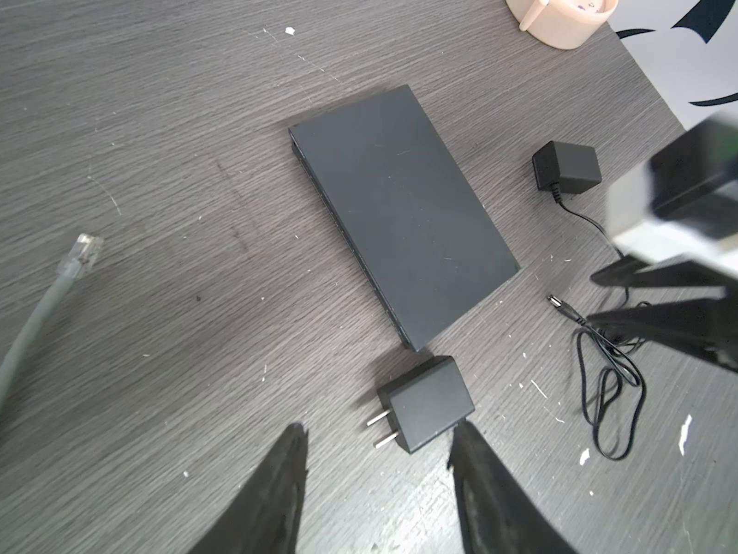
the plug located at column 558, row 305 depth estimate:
0.26 m.
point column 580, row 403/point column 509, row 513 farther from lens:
Point column 580, row 403.
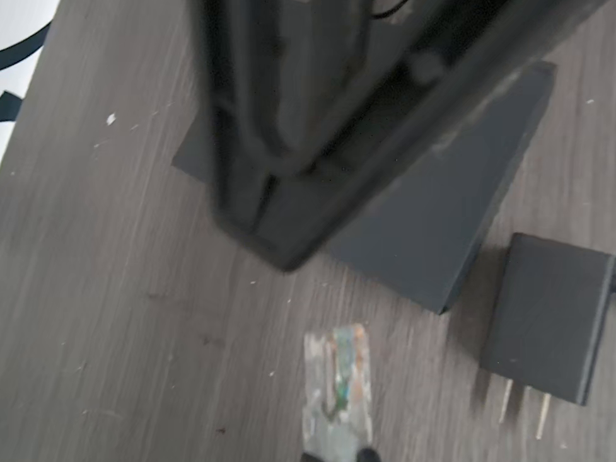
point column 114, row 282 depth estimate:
0.27 m.
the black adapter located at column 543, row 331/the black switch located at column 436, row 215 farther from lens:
The black switch.
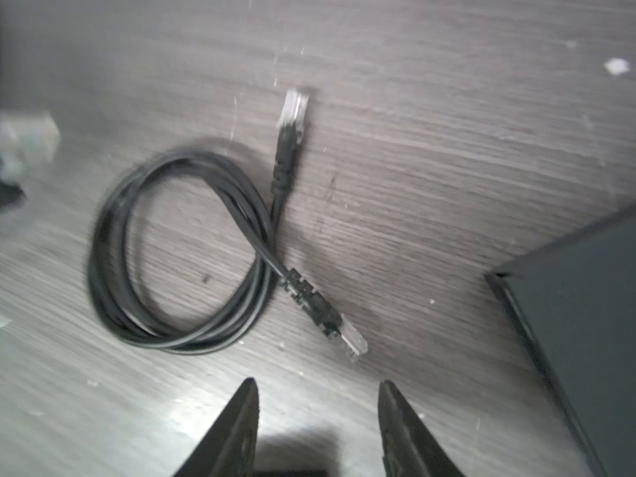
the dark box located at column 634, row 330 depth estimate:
0.08 m.
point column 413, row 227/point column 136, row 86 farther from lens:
Point column 136, row 86.
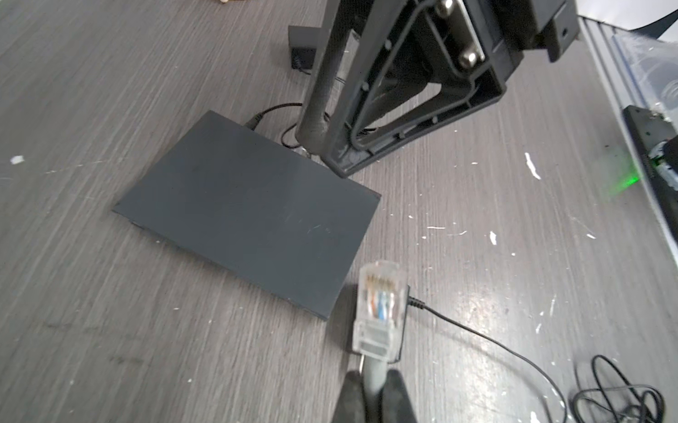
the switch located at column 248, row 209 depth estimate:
0.23 m.
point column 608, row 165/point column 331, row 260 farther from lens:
Point column 608, row 165.
